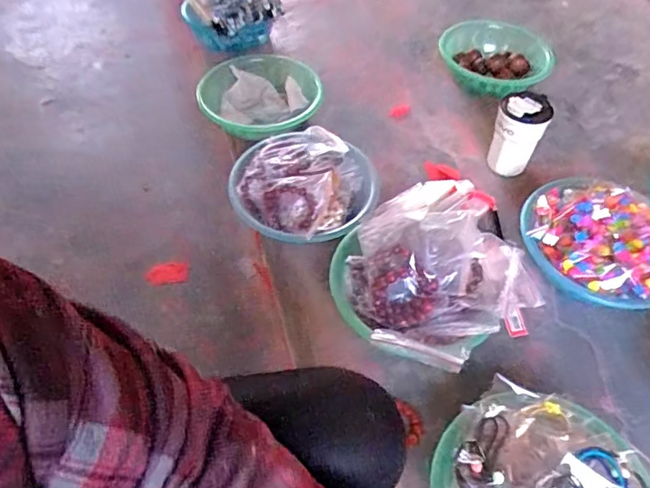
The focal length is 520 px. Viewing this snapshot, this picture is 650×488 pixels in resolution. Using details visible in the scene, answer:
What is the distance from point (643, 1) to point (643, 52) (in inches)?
9.47

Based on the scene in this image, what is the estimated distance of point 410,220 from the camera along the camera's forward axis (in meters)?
0.69

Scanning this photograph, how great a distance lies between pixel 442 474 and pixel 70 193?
1.07 metres

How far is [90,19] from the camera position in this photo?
1.61m

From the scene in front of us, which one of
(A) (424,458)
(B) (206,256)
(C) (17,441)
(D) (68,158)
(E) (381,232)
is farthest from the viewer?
(D) (68,158)

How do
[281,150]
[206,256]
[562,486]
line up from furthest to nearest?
[206,256]
[281,150]
[562,486]

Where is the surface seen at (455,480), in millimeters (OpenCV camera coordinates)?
(145, 263, 574)

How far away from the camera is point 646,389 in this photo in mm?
719

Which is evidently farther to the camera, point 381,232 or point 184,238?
point 184,238

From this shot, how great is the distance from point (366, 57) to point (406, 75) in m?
0.11

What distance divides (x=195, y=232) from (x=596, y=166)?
2.759 ft

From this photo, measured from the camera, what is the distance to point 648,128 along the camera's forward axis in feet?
3.42

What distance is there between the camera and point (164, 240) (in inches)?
46.05

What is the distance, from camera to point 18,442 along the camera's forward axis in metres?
0.22

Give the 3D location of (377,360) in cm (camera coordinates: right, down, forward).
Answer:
(7.8, 17.2, 76.2)

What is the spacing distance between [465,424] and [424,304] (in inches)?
6.05

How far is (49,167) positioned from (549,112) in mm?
1147

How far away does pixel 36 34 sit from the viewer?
1.67m

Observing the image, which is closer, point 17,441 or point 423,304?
point 17,441

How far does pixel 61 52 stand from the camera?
160.2 cm

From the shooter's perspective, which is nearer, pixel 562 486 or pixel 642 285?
pixel 562 486

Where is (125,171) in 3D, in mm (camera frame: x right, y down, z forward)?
(-469, -171, 1218)

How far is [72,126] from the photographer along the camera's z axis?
4.419 ft
